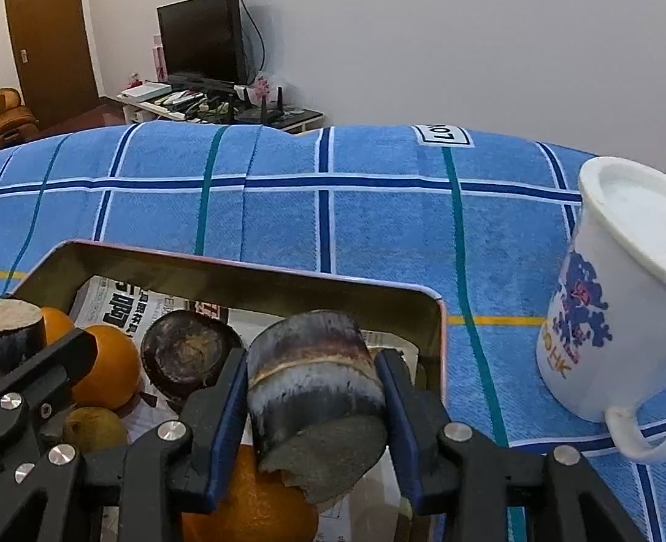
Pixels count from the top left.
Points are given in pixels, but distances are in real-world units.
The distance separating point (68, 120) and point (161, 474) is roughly 184 in.
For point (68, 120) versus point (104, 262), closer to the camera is point (104, 262).
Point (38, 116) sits 116 in from the camera.
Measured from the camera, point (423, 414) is 3 in away.
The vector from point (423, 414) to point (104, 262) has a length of 7 in.
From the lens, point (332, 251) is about 8 in away.
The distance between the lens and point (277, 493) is 4 in.
